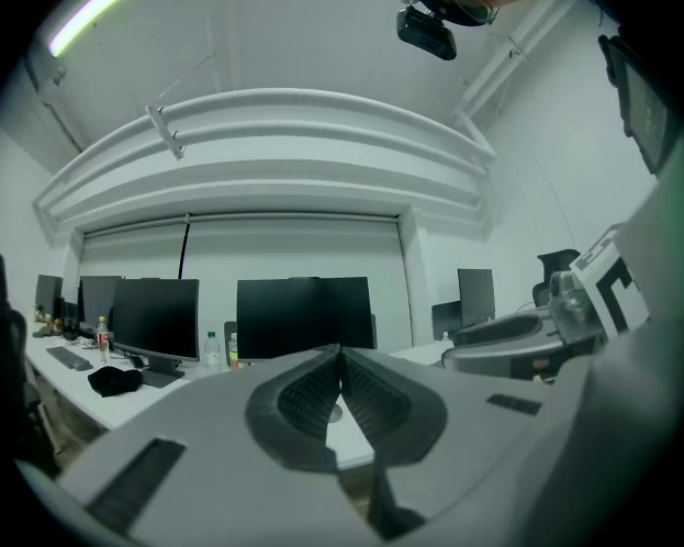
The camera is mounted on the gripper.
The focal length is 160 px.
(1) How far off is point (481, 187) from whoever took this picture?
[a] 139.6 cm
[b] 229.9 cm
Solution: [a] 139.6 cm
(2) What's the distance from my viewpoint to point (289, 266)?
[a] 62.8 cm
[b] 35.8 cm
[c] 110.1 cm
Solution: [c] 110.1 cm
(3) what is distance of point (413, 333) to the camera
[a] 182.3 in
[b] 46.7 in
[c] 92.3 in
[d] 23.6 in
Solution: [b] 46.7 in
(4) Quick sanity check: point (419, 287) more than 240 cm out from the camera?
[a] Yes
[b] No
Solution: [b] No
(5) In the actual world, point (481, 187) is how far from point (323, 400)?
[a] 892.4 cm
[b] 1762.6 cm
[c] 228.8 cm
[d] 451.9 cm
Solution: [c] 228.8 cm
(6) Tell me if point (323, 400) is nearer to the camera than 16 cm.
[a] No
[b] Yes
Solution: [b] Yes
